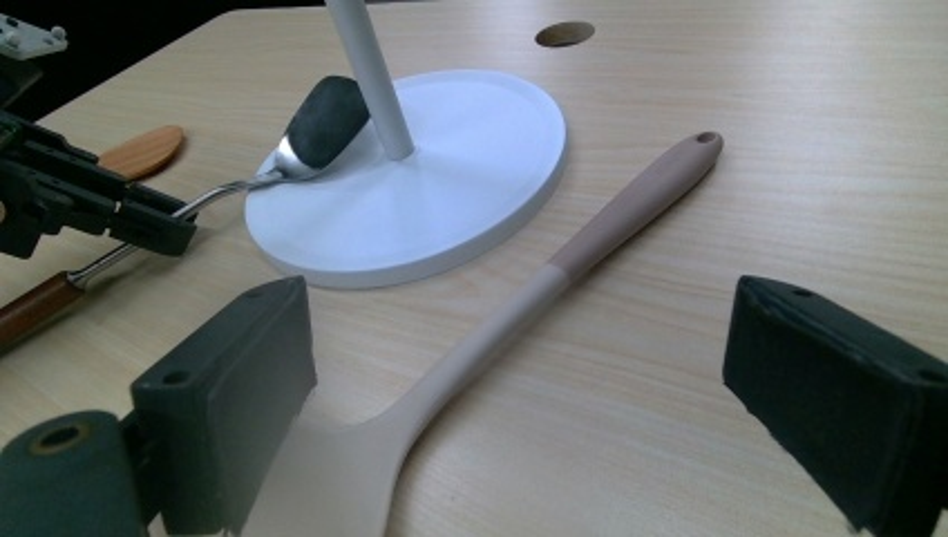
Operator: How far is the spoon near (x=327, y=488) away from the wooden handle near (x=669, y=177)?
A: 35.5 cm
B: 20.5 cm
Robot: B
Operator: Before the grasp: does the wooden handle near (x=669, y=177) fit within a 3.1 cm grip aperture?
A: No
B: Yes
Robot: B
